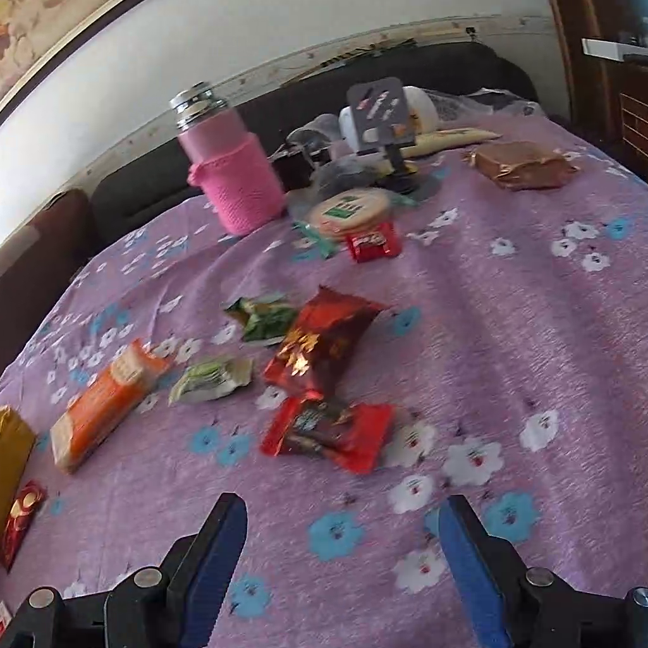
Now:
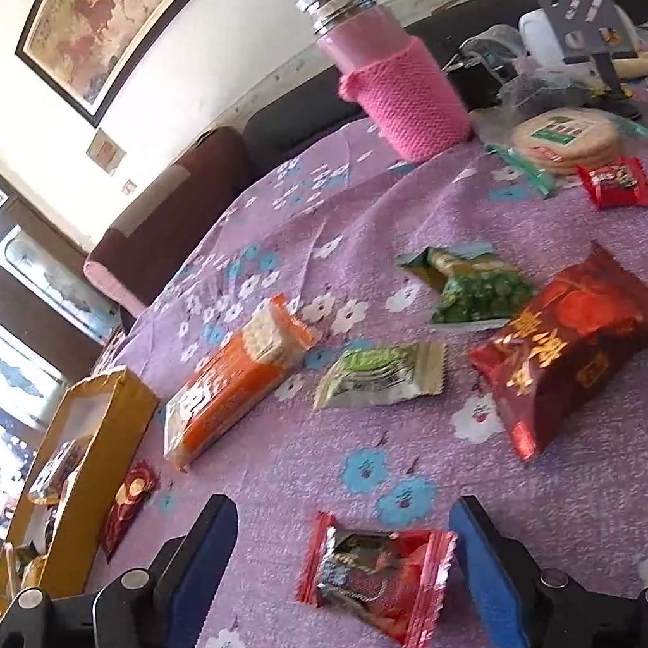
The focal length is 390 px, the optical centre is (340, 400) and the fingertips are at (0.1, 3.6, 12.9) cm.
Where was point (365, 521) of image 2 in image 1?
[208, 468]
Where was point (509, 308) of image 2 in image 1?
[288, 328]
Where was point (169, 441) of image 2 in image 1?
[57, 453]
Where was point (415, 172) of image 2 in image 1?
[239, 244]
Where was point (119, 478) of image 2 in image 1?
[9, 499]
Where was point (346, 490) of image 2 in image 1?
[194, 455]
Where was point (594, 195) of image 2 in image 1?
[355, 253]
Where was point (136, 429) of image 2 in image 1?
[20, 457]
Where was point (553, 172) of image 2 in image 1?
[334, 239]
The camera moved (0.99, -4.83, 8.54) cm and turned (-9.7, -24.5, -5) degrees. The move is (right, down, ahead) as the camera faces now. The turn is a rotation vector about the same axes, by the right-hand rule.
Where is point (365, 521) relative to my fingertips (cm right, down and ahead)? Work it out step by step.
Match in image 1: (208, 468)
Lens distortion: small
With the camera's turn undone = (208, 468) rotated by (9.7, 24.5, 5) degrees = (378, 395)
Shift in y = 395 - 521 = -126 px
Pixels from centre = 395 - 400 = -5 px
Depth = (focal length * move down - pixels from centre * move ahead) / shift = (390 * (-4.83) - (-5) * 8.54) / (-126) = (-1883.7 - (-42.7)) / (-126) = -1841 / (-126) = 14.6 cm
Right of the camera ≈ 1.0 cm
Down from the camera ≈ 4.7 cm
From the fingertips = (right, down, depth) - fingertips = (1.0, 4.7, 14.6) - (0.1, 3.6, 12.9) = (0.9, 1.1, 1.7) cm
Between the fingers? maybe
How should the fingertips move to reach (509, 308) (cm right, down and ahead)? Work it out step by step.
Match in image 1: (288, 328)
Lens distortion: too large to triangulate
Depth by eye ≈ 14.0 cm
Right of the camera ≈ 6.7 cm
Down from the camera ≈ -3.6 cm
From the fingertips = (right, down, depth) - fingertips = (6.7, -3.6, 14.0) - (0.1, 3.6, 12.9) = (6.6, -7.2, 1.1) cm
Between the fingers? no
